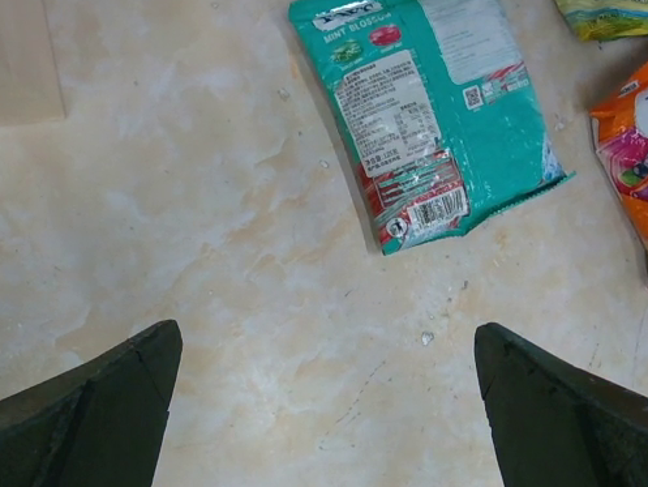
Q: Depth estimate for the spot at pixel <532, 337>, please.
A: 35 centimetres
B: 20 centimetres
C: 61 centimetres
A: A
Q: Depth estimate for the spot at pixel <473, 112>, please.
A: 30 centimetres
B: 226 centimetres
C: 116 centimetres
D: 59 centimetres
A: A
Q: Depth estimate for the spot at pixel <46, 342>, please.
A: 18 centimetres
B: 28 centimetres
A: B
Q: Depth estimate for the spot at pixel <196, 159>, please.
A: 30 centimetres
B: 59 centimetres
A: A
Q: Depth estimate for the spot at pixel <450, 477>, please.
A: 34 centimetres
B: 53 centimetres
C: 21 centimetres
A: A
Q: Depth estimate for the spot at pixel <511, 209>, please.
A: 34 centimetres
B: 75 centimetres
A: A
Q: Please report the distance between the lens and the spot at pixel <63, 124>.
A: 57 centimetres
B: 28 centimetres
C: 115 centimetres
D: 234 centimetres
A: B
